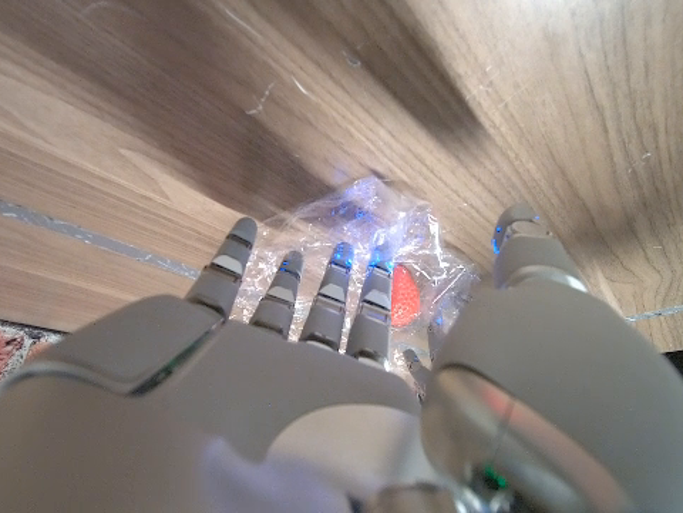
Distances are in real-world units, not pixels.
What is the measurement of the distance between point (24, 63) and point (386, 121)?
5.69 inches

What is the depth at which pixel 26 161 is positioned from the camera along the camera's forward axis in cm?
16.8

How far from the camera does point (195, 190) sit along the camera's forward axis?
0.184 metres

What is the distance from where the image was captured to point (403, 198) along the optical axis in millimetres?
176

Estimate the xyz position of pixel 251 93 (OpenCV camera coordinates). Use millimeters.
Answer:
(-38, -63, 135)

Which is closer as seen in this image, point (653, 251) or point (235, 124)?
point (235, 124)

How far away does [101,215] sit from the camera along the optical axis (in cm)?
20.5

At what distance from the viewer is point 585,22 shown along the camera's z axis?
0.368ft

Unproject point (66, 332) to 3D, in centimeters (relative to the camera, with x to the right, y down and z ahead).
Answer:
(-35.1, 9.1, 40.6)

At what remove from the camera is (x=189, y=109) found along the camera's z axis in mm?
141

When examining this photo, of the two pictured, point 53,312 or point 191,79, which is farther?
point 53,312

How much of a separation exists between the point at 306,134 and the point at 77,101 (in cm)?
9.8

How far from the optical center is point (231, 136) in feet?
0.502

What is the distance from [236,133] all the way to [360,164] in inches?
2.44

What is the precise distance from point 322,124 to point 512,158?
0.099m

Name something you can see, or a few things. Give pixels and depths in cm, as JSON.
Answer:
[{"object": "bunched wrap", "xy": [362, 227], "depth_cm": 17.6}]

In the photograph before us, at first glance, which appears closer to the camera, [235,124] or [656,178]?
[235,124]

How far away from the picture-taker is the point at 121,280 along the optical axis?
11.04 inches
